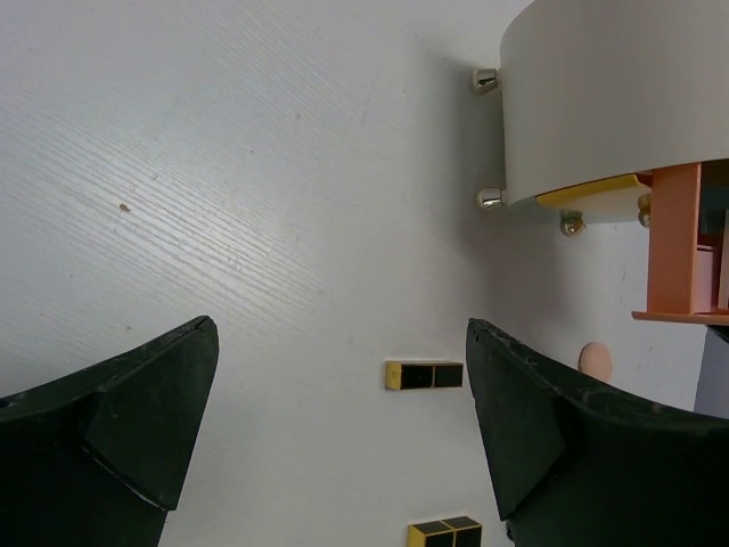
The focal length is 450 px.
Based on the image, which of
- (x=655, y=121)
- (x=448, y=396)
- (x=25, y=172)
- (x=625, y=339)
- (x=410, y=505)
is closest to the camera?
(x=25, y=172)

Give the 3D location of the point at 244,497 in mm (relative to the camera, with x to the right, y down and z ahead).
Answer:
(-83, 162, 329)

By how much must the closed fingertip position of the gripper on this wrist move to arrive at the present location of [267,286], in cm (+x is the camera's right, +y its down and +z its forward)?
(-6.3, -1.0, 19.6)

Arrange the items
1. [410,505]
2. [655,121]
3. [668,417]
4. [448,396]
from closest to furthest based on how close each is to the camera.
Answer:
[668,417]
[655,121]
[410,505]
[448,396]

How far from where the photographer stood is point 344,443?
1.231 ft

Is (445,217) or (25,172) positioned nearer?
(25,172)

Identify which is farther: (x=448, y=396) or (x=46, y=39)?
(x=448, y=396)

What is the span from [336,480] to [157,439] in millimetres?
296

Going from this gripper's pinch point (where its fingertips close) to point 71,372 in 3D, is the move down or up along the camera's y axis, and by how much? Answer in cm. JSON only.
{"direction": "down", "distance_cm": 4.2}

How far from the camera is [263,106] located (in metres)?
0.348

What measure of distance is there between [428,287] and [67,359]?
0.973ft

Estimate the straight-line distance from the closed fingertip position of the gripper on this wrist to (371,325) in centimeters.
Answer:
24.7

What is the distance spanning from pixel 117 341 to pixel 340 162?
0.723 feet

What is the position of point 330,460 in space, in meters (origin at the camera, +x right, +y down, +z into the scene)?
(-0.021, 0.151, 0.368)

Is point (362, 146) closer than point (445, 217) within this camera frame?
Yes

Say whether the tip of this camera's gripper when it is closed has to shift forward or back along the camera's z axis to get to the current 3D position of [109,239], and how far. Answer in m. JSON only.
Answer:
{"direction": "forward", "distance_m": 0.140}

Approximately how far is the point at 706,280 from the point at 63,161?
1.446 feet

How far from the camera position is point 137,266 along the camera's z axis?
0.297 metres

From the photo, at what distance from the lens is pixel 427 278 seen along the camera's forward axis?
1.411ft

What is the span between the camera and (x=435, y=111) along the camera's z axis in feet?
1.454

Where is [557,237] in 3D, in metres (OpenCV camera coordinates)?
(0.245, -0.049, 0.540)

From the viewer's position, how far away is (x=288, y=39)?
361 mm

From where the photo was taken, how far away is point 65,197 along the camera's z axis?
0.909 feet

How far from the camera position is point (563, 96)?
349 millimetres

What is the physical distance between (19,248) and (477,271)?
0.385 metres

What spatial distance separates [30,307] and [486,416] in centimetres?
27.2

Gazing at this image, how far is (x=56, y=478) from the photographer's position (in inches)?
2.78
